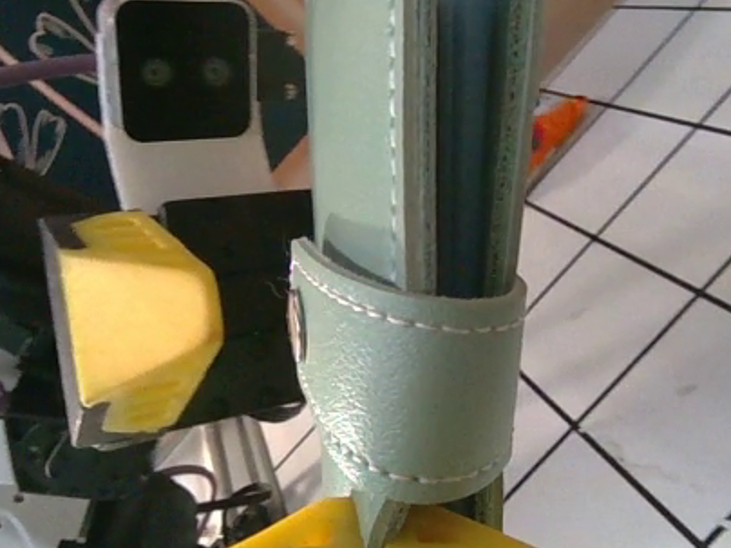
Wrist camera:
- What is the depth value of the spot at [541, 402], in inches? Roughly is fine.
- 17 in
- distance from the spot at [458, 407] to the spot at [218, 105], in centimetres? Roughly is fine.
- 17 cm
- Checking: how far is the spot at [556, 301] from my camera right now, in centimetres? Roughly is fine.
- 47 cm
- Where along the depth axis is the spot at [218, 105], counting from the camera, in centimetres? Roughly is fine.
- 22 cm
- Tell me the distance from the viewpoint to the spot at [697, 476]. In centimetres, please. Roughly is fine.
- 33 cm
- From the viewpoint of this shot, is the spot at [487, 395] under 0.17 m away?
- yes
